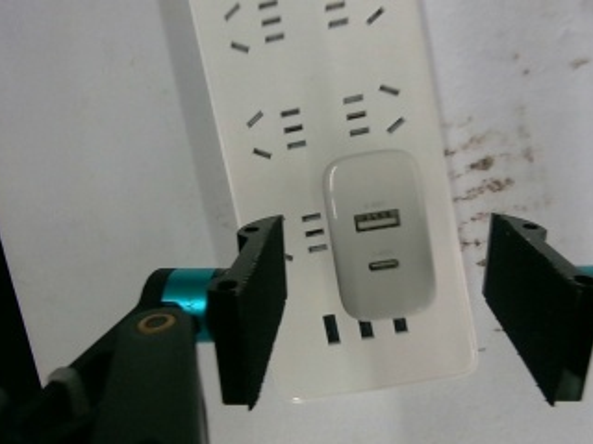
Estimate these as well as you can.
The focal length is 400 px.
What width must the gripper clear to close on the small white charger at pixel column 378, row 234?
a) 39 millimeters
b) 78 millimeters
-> a) 39 millimeters
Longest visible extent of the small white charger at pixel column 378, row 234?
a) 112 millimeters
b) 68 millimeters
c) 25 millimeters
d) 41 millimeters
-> b) 68 millimeters
